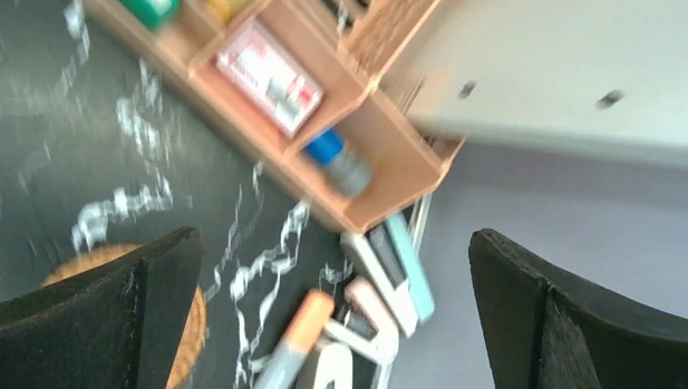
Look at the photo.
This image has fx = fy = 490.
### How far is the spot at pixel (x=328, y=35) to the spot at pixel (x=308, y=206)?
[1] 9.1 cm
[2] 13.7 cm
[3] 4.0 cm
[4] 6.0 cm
[2]

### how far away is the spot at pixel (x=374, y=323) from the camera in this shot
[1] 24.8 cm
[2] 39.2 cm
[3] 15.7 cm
[2]

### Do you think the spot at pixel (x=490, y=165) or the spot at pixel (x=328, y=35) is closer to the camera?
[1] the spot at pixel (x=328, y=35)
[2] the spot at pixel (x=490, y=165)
[1]

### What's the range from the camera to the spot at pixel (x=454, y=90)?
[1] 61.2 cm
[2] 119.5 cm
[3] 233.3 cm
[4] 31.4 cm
[4]

